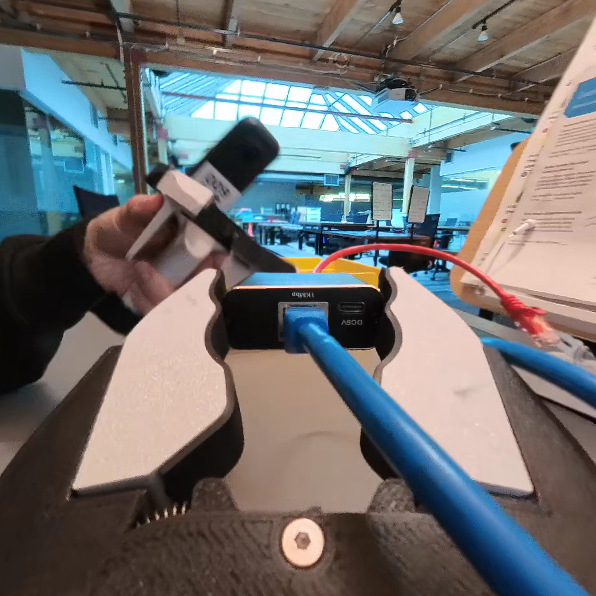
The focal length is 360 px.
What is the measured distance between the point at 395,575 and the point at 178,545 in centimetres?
3.0

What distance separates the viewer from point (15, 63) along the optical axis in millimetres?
4449

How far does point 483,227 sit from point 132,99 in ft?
18.227

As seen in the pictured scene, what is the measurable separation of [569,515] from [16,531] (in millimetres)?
87

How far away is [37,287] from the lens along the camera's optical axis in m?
0.290

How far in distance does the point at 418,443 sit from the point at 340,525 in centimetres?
1.7

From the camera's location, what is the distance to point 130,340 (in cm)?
9.3

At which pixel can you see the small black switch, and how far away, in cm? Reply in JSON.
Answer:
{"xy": [254, 318], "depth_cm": 11.6}

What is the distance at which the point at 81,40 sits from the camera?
4.490 metres

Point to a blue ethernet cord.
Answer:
[451, 484]

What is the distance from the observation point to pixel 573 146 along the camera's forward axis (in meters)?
0.378

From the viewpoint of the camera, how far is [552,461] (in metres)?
0.064

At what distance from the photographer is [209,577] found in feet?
0.154

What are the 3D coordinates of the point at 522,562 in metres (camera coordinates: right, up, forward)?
(0.027, -0.032, 0.043)

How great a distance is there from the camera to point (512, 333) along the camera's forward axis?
1.914ft

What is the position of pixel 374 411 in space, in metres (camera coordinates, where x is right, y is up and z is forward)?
(0.014, -0.020, 0.063)

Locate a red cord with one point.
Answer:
[384,248]
